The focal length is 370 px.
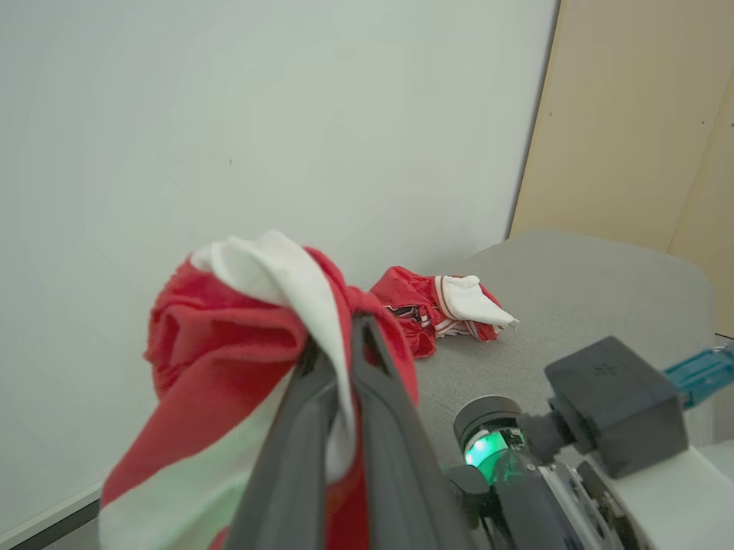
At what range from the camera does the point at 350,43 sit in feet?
2.55

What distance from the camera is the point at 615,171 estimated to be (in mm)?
1437

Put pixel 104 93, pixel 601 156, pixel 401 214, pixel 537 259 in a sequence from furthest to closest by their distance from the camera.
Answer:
pixel 601 156, pixel 401 214, pixel 537 259, pixel 104 93

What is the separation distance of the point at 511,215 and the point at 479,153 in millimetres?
551

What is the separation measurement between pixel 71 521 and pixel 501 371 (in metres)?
0.77

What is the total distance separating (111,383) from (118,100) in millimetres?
443

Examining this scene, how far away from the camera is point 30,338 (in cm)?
46.7

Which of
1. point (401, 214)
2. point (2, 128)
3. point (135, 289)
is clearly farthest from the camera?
point (401, 214)

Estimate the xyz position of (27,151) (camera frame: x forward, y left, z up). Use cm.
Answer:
(41.9, 42.0, 15.5)

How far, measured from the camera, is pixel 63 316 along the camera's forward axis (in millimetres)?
493

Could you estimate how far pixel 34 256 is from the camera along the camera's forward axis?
1.473 feet

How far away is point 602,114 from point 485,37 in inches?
22.11

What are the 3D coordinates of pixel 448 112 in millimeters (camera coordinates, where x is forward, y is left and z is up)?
(1131, -236, 477)

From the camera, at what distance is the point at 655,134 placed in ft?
4.39

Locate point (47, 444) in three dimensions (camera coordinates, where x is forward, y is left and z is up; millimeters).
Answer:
(515, 502, -268)

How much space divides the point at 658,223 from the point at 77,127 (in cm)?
172.0

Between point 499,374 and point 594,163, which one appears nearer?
point 499,374

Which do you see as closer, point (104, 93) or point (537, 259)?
point (104, 93)

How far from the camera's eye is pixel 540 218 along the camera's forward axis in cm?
165.0

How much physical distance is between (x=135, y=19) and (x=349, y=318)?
605 mm

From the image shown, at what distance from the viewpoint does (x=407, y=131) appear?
1.01 m

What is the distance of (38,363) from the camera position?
18.95 inches

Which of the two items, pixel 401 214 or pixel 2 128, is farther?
pixel 401 214
